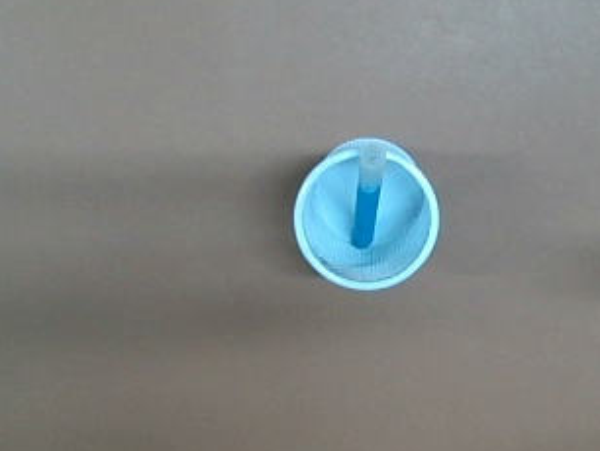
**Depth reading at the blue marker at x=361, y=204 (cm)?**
Approx. 50.6 centimeters.

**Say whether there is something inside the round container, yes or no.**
Yes, there is something inside the container.

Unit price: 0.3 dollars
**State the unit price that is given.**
The unit price is 0.3 dollars.

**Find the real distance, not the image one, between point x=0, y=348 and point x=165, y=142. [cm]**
Approx. 21.5 centimeters.

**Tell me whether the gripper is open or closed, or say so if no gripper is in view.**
No gripper in view

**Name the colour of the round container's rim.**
Light blue

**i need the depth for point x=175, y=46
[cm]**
Approx. 55.4 centimeters.

